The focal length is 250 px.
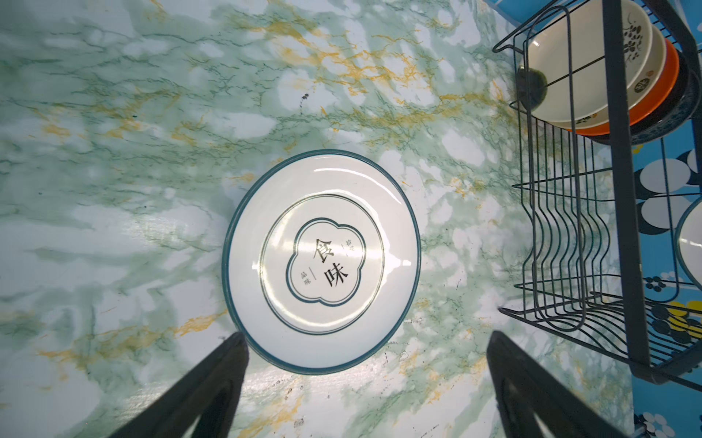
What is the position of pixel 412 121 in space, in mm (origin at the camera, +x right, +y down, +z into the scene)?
(64, -102, 316)

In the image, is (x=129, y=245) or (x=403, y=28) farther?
(x=403, y=28)

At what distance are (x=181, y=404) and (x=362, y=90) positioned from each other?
0.933 ft

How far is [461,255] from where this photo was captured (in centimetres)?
33.9

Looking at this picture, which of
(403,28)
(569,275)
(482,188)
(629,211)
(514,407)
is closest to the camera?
(514,407)

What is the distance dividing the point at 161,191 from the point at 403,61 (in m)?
0.293

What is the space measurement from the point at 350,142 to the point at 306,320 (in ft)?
0.568

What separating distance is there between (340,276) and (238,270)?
0.285 feet

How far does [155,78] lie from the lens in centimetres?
19.7

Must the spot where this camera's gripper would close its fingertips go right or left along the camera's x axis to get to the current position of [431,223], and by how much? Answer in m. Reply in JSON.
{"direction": "right", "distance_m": 0.090}

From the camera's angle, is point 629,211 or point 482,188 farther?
point 482,188

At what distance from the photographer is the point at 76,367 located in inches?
6.55

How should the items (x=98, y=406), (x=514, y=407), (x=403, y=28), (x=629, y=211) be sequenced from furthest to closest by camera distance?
(x=403, y=28) > (x=629, y=211) > (x=98, y=406) > (x=514, y=407)

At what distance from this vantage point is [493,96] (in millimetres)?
397

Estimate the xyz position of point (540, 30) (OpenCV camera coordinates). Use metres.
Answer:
(0.276, -0.255, 0.381)

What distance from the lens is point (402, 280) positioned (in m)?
0.249

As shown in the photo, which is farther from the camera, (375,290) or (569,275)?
(569,275)

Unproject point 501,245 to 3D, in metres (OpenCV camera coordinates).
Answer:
(0.215, 0.058, 0.380)

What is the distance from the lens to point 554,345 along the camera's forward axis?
42.6 centimetres

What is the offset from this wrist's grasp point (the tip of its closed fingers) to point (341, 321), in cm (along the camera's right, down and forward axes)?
(-1.9, 4.8, 13.0)

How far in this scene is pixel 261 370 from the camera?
0.216 metres

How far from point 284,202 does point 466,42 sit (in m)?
0.367

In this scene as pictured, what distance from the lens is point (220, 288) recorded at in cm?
20.7

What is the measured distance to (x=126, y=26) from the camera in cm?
19.1

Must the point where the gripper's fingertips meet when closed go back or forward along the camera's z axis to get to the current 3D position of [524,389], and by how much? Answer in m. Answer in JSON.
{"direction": "back", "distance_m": 0.021}

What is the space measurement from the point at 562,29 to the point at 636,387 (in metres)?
0.742

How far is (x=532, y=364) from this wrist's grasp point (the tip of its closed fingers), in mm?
56
